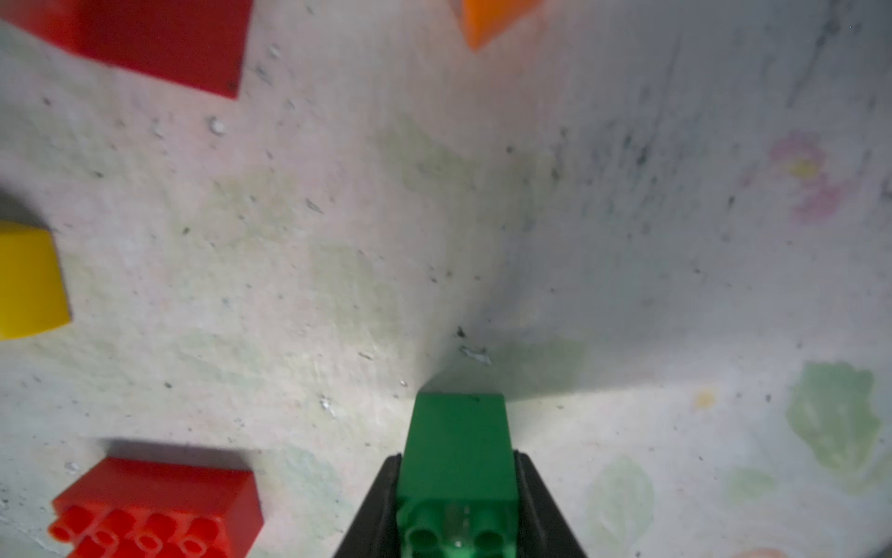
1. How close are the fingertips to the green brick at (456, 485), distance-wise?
1.8 cm
